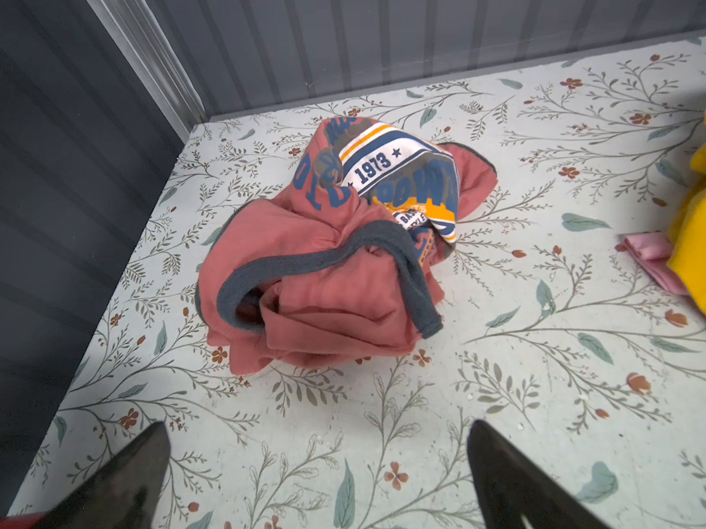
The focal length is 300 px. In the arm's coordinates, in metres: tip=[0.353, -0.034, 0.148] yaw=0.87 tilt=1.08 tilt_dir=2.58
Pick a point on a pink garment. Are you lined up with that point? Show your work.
Pink garment: pixel (650, 247)
Spot straight below the gripper: (364, 465)
Gap right in the image ≈ 0.217 m
Gap up in the image ≈ 0.119 m
Image right, in the arm's axes = (cos(yaw), sin(yaw)) = (cos(0.87), sin(0.87)) = (0.645, 0.764)
Image up, in the arm's axes = (-sin(yaw), cos(yaw)) = (-0.764, 0.645)
Move = gap right × image right + gap up × image up = 0.217 × (0.645, 0.764) + 0.119 × (-0.764, 0.645) = (0.049, 0.243) m
New position = tip + move = (0.353, -0.034) + (0.049, 0.243) = (0.402, 0.209) m
Length of the move = √(0.049² + 0.243²) = 0.248 m
Lined up (within 0.02 m)? 0.248 ≥ 0.02, so no
